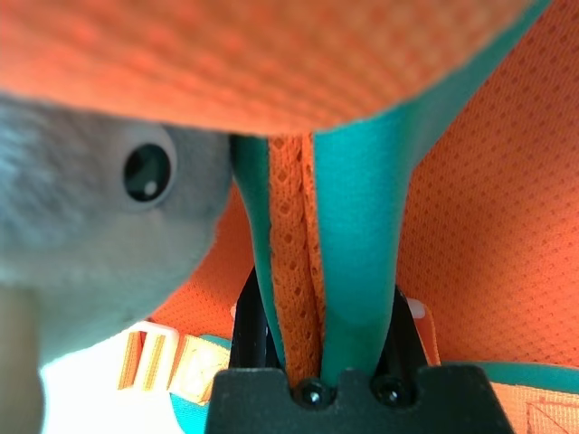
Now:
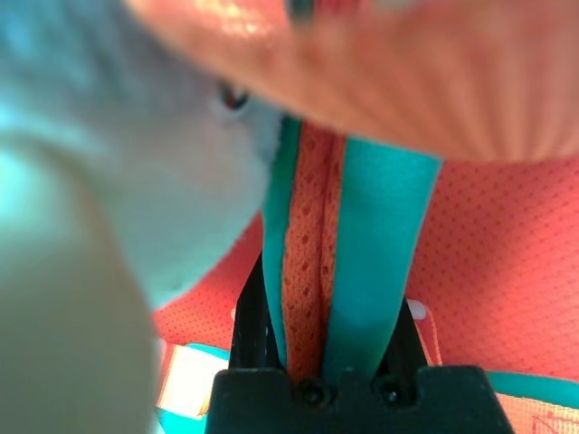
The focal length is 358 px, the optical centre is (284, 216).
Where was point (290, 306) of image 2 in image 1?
[283, 306]
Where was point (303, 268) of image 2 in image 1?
[291, 268]
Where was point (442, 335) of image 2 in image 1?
[445, 330]
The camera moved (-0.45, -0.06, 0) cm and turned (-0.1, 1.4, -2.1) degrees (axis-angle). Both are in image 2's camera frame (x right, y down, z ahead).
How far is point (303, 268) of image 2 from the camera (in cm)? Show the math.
Same point in image 1: (291, 268)
Lens distortion: small
Corrected for the turn = (291, 268) rotated by (0.1, -1.4, 2.1) degrees = (280, 267)
Parallax in x = 280 - 303 = -23 px
Pixels from centre = 280 - 284 = -4 px
Depth = (focal length * move right - pixels from centre * move ahead) / parallax = (358 * (-0.45) - (-4) * 0) / (-23) = (-161.1 - 0) / (-23) = -161.1 / (-23) = 7.0 cm
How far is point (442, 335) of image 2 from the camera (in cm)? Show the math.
Same point in image 1: (445, 330)
Lens distortion: small
Corrected for the turn = (445, 330) rotated by (0.1, -1.4, 2.1) degrees = (430, 334)
Parallax in x = 430 - 442 = -12 px
Pixels from centre = 430 - 284 = 146 px
Depth = (focal length * move right - pixels from centre * move ahead) / parallax = (358 * (-0.45) - 146 * 0) / (-12) = (-161.1 - 0) / (-12) = -161.1 / (-12) = 13.4 cm
